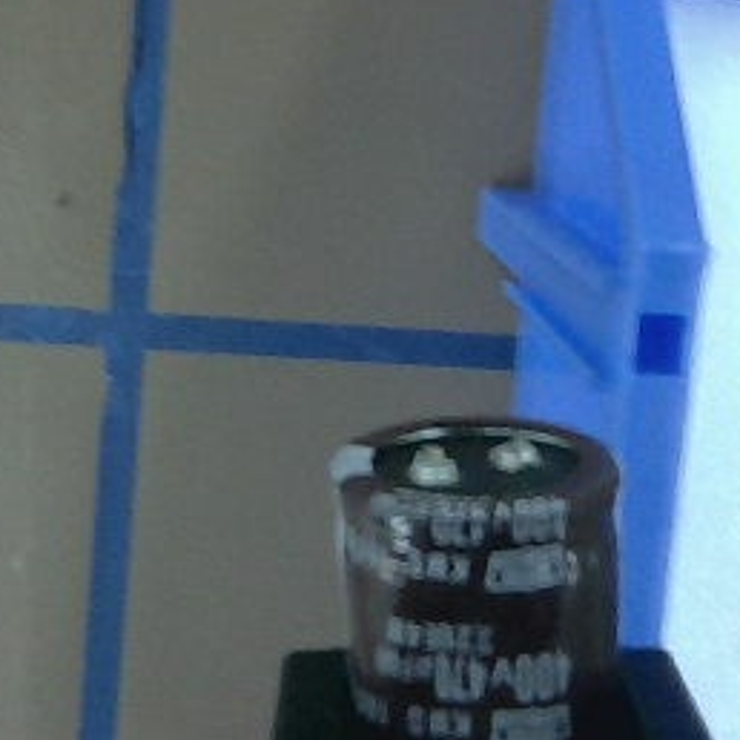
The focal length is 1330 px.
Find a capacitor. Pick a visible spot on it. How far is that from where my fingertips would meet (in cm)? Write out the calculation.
Where the fingertips would meet: at (476, 731), depth ≈ 16.0 cm
Capacitor: at (474, 520), depth ≈ 13.0 cm
Forward = object depth − fingertip depth = 13.0 − 16.0 = -3.0 cm
Right of the fingertips ≈ -0.2 cm
Down from the fingertips ≈ -3.2 cm
Straight-line distance = √(forward² + right² + down²) = √((-3.0)² + (-0.2)² + (-3.2)²) = 4.4 cm
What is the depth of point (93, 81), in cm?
32.9
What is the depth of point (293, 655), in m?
0.150
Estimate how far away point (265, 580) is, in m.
0.356
